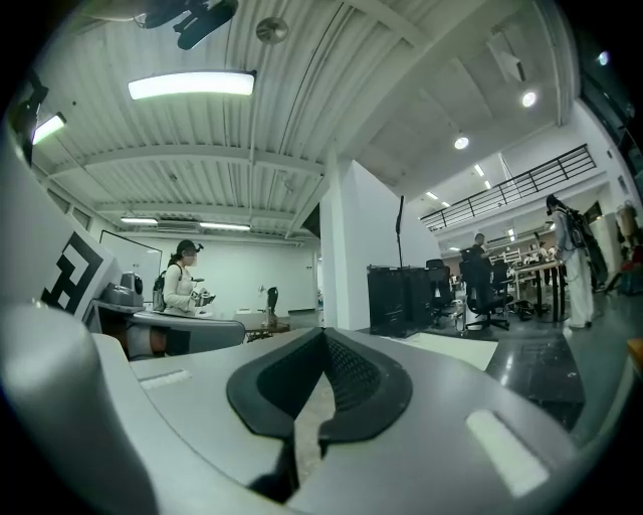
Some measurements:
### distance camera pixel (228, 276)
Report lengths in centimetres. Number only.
386

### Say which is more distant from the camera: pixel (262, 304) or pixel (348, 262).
pixel (262, 304)

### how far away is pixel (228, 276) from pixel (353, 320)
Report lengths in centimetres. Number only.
393

